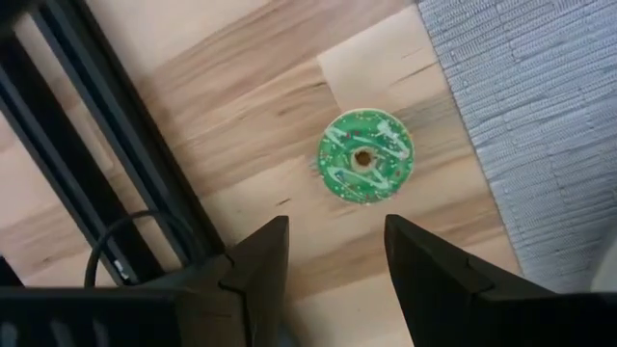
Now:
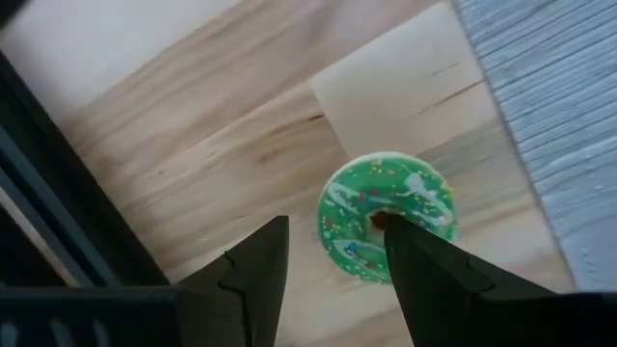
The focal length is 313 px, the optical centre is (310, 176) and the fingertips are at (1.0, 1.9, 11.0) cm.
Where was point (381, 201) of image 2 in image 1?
[361, 140]
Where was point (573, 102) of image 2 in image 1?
[496, 81]
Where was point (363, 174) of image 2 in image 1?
[350, 121]
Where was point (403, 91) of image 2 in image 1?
[382, 67]
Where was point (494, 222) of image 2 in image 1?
[443, 166]
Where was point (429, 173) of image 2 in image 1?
[394, 122]
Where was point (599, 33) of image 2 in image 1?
[515, 32]
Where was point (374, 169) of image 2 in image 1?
[357, 117]
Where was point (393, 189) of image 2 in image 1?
[370, 131]
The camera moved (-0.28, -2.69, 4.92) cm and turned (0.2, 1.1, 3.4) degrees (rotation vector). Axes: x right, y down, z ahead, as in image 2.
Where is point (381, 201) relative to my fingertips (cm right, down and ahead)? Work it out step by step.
Match in image 1: (361, 140)
Lens distortion: small
Corrected for the turn = (361, 140) rotated by (-0.2, -1.1, -3.4) degrees = (353, 138)
Shift in y = 138 − 201 = -63 px
Pixels from centre = 138 − 176 = -38 px
Depth = (focal length × move down − pixels from centre × move ahead) ÷ shift = (313 × (-2.69) − (-38) × 4.92) ÷ (-63) = (-841.97 − (-186.96)) ÷ (-63) = -655.01 ÷ (-63) = 10.4 cm
Right of the camera = (x − centre x) × depth ÷ focal length = (381 − 310) × 10.4 ÷ 313 = 2.4 cm
Down from the camera = (y − centre y) × depth ÷ focal length = (201 − 176) × 10.4 ÷ 313 = 0.8 cm
From the fingertips = (right, down, depth) − fingertips = (2.4, 0.8, 10.4) − (1.0, 1.9, 11.0) = (1.4, -1.1, -0.6) cm
Is that point where the fingertips would close? maybe
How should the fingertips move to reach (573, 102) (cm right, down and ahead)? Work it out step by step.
Match in image 1: (496, 81)
Lens distortion: small
Corrected for the turn = (496, 81) rotated by (-0.2, -1.1, -3.4) degrees = (482, 73)
Shift in x = 482 − 573 = -91 px
Pixels from centre = 482 − 310 = 172 px
Depth = (focal length × move right − pixels from centre × move ahead) ÷ shift = (313 × (-0.28) − 172 × 4.92) ÷ (-91) = (-87.64 − 846.24) ÷ (-91) = -933.88 ÷ (-91) = 10.3 cm
Right of the camera ≈ 8.8 cm
Down from the camera ≈ -2.5 cm
From the fingertips = (right, down, depth) − fingertips = (8.8, -2.5, 10.3) − (1.0, 1.9, 11.0) = (7.8, -4.4, -0.7) cm
Is that point where the fingertips would close? no
